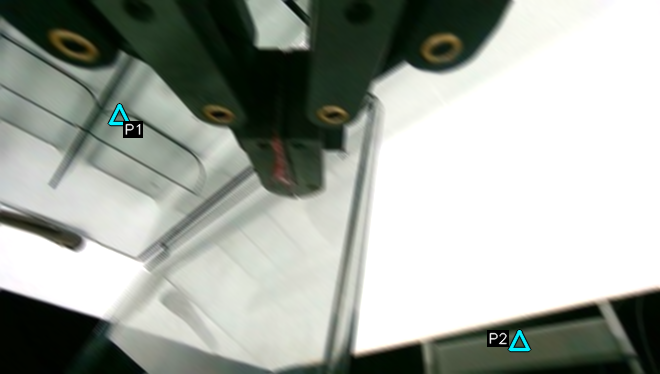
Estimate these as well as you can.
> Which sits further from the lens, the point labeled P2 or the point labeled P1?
Between the point labeled P1 and the point labeled P2, the one lying at greater depth is the point labeled P2.
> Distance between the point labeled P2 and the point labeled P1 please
Measured in 3D, the distance from the point labeled P2 to the point labeled P1 is 154.2 cm.
